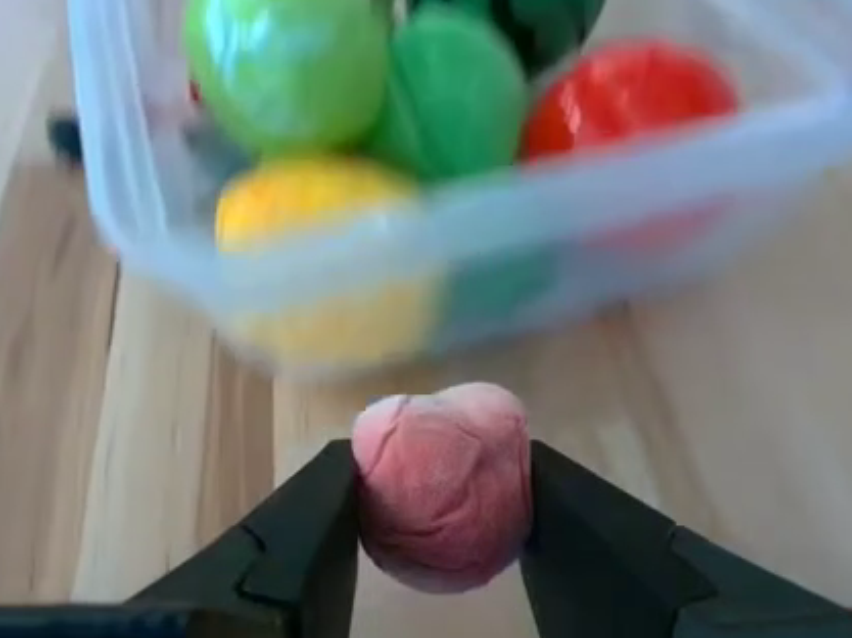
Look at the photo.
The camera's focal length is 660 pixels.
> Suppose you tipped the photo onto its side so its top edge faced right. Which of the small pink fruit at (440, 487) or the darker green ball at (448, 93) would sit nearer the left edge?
the small pink fruit
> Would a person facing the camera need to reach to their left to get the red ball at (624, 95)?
yes
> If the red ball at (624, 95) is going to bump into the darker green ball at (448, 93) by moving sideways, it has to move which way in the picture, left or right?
left
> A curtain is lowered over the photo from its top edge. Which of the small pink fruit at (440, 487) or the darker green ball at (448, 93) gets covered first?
the darker green ball
